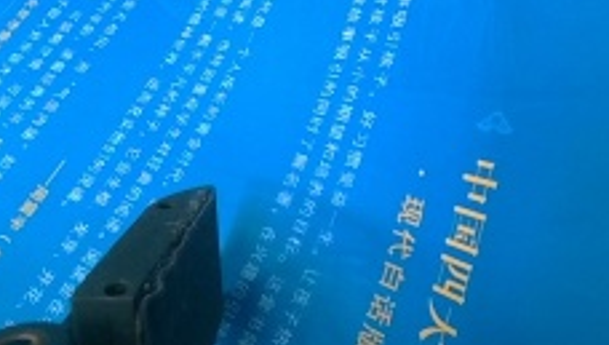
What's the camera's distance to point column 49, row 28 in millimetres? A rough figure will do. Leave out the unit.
152
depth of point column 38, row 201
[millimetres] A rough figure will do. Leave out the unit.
118
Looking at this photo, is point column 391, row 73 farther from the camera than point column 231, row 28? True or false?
False.
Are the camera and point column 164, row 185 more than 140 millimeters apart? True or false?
False.
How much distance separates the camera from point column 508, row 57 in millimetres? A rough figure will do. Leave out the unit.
93
